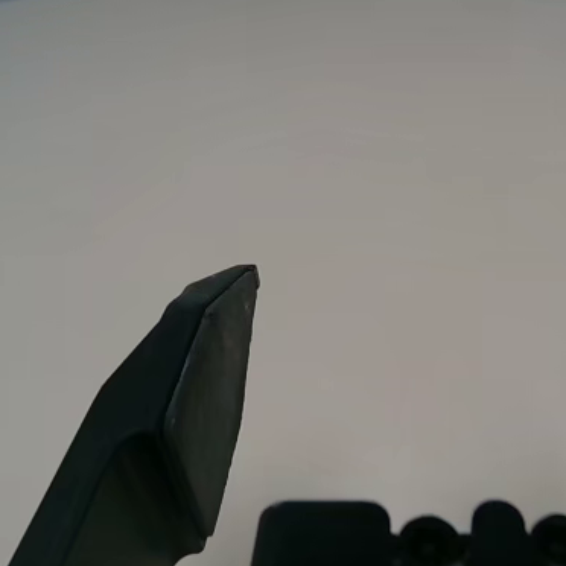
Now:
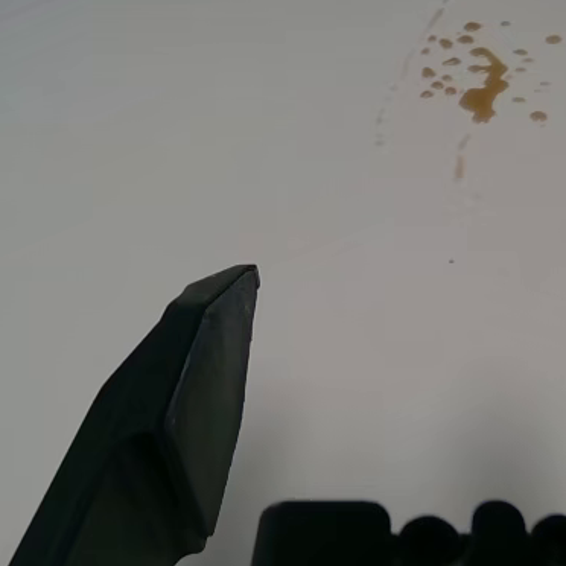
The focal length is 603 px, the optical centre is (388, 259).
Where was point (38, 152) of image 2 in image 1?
[316, 183]
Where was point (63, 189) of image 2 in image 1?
[333, 215]
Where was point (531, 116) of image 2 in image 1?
out of view
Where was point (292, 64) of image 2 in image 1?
[537, 144]
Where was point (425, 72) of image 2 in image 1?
out of view
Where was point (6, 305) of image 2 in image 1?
[282, 295]
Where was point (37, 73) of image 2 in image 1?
[320, 123]
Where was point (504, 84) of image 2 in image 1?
out of view
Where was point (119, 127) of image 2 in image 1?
[382, 173]
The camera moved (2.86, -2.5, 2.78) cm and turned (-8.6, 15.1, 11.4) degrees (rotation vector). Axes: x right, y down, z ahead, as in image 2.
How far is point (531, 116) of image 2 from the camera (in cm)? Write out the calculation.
Match in image 1: out of view, so can't triangulate
Depth ~ 31.2 cm
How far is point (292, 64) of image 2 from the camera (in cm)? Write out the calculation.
Match in image 1: (537, 144)
Lens distortion: small
Without the rotation = (537, 144) rotated by (8.6, -15.1, -11.4) degrees = (344, 39)
Shift in x = 344 - 292 = 52 px
Pixels from centre = 344 - 388 = -44 px
Depth = (focal length * move right - pixels from centre * move ahead) / shift = (603 * 2.86 - (-44) * 2.78) / 52 = (1724.58 - (-122.32)) / 52 = 1846.9 / 52 = 35.5 cm
